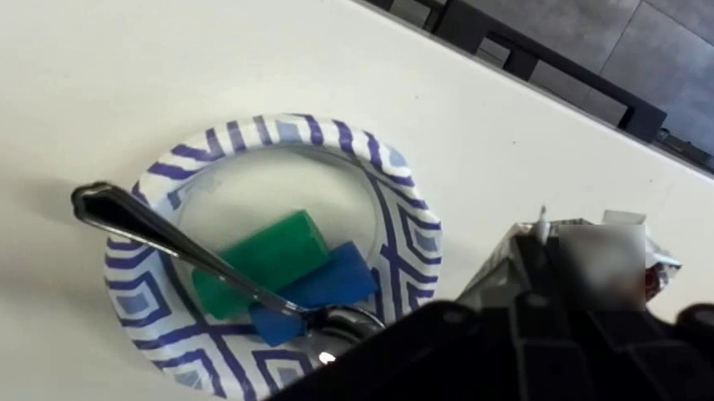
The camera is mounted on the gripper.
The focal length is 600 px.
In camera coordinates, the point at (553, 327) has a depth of 11.3 centimeters.
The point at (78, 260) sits 29.6 centimeters from the camera.
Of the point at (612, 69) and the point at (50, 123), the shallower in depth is the point at (50, 123).
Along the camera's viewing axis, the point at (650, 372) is 9.1 centimeters out.
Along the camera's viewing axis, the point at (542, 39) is 127.3 centimeters out.
